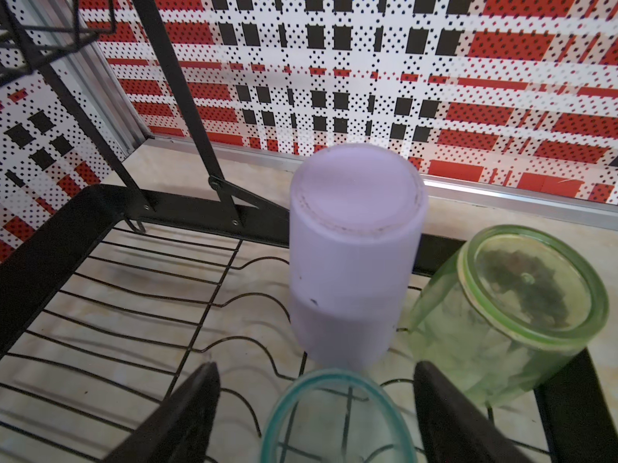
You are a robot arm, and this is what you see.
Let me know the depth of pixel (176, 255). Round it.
roughly 0.27 meters
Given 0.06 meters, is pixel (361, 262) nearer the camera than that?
no
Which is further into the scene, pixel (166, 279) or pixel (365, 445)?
pixel (166, 279)
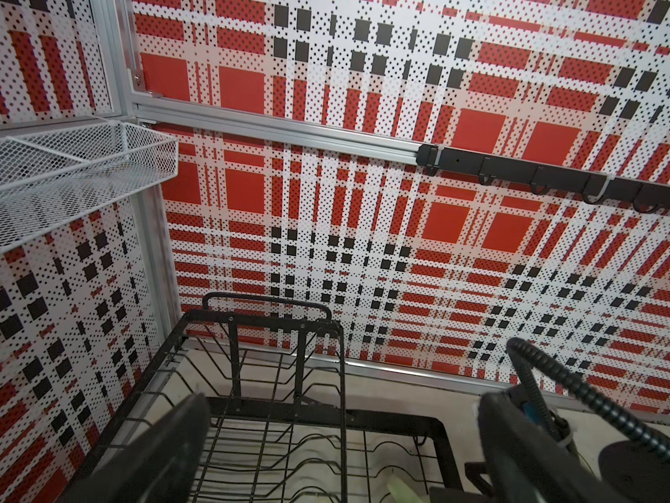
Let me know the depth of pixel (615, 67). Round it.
roughly 0.38 meters
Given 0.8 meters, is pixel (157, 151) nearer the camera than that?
yes
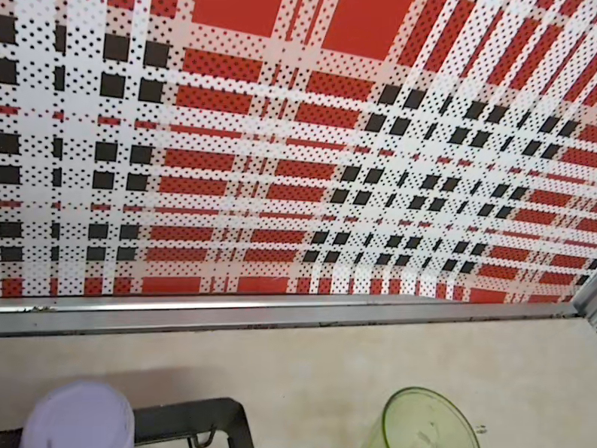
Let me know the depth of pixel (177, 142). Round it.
roughly 0.48 meters
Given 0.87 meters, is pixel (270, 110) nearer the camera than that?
yes
